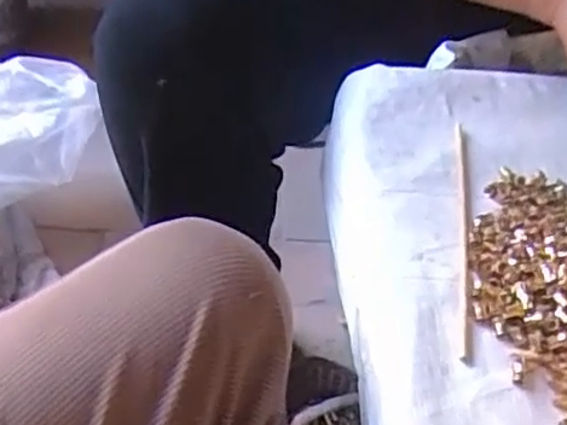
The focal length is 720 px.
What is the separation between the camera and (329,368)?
81.5 centimetres

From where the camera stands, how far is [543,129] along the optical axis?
1.979 feet

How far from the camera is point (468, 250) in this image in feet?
1.589

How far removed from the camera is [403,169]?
532 millimetres

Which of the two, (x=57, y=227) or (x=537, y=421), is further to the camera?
(x=57, y=227)

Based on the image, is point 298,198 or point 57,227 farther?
point 298,198

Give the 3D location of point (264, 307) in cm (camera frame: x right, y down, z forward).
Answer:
(-1.0, 5.0, 38.3)

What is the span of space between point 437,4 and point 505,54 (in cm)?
13.0

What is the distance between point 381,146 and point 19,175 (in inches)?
22.18

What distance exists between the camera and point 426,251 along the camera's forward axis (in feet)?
1.574

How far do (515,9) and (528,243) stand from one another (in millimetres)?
257

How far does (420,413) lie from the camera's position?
0.395 metres

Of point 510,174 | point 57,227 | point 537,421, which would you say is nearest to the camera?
point 537,421

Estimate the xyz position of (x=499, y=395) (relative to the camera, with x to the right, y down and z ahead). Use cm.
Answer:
(12.4, 10.5, 41.3)

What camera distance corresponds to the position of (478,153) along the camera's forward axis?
1.847 ft

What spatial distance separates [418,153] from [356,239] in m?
0.092

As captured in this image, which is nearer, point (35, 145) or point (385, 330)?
point (385, 330)

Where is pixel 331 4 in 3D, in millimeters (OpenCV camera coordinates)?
(44, -191, 663)

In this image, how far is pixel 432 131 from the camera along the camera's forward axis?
0.572 meters

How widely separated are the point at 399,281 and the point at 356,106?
7.30 inches

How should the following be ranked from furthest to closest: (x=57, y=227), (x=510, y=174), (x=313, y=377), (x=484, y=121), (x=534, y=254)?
(x=57, y=227), (x=313, y=377), (x=484, y=121), (x=510, y=174), (x=534, y=254)

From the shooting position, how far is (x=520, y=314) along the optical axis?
44.6 centimetres

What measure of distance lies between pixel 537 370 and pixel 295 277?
58.2 cm
